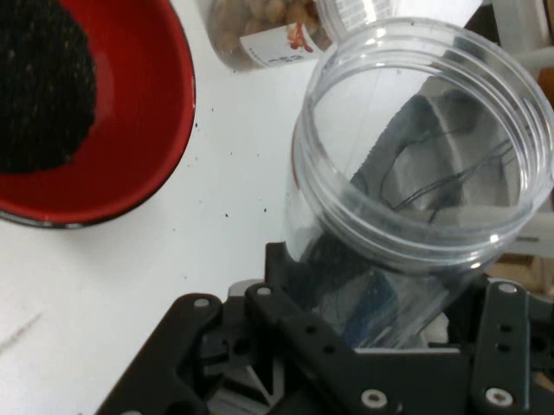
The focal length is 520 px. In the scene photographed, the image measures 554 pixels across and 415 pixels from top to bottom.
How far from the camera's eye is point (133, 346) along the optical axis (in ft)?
1.17

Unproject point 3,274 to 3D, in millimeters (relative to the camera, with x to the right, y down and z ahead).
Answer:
(-152, 38, 295)

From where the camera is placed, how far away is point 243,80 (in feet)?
1.39

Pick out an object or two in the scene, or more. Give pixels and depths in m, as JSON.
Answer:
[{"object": "red bowl", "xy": [138, 146], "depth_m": 0.312}, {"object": "jar", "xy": [267, 31], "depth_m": 0.357}]

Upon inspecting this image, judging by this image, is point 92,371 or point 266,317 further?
point 92,371

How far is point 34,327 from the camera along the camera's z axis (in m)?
0.31

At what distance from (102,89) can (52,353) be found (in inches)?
6.41

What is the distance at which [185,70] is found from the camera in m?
0.31

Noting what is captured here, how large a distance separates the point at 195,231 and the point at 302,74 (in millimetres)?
182

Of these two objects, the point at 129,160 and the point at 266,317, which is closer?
the point at 266,317

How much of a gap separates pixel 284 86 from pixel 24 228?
246mm

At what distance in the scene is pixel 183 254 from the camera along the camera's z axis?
385 mm

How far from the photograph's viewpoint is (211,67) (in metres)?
0.40

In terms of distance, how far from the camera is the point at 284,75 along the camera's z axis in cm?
45.7

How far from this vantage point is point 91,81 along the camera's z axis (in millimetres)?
319

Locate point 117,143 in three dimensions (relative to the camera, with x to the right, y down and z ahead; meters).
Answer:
(-0.096, -0.038, 0.316)

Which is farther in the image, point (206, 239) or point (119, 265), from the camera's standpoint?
point (206, 239)

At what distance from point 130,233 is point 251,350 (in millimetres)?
235
